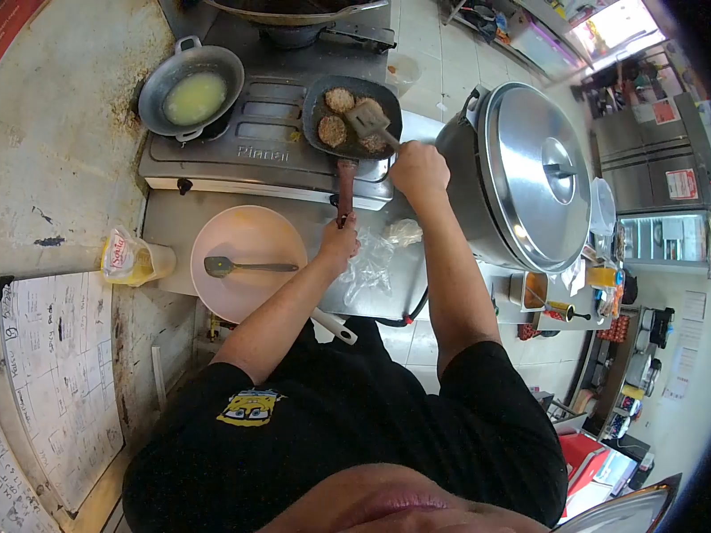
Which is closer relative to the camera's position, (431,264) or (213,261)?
(431,264)

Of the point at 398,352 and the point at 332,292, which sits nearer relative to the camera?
the point at 332,292

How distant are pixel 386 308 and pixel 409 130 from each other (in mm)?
614

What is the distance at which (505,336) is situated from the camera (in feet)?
5.987

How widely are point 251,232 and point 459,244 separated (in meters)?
0.549

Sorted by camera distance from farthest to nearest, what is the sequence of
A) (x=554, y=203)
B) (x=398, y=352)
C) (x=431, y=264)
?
1. (x=398, y=352)
2. (x=554, y=203)
3. (x=431, y=264)

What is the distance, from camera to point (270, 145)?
0.619m

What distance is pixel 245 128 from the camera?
0.600 meters

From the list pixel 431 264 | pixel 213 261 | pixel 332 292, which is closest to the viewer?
pixel 431 264

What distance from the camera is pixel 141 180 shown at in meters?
0.566

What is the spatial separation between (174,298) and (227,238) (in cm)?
53.9

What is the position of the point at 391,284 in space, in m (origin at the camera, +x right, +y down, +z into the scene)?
(0.109, 0.053, 0.818)

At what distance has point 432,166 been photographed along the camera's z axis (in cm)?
39.8

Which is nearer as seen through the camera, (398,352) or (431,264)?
(431,264)

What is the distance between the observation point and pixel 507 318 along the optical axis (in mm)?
961

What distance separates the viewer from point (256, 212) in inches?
28.22

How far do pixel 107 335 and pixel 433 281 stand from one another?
77.3 cm

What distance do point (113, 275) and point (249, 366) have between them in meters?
0.389

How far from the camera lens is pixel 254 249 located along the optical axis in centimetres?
70.9

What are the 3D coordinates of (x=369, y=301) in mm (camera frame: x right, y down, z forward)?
(41, 104, 807)

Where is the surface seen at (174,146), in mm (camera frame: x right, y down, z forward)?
(-464, -323, 554)

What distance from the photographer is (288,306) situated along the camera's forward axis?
0.455 meters

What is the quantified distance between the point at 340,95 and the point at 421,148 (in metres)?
0.358
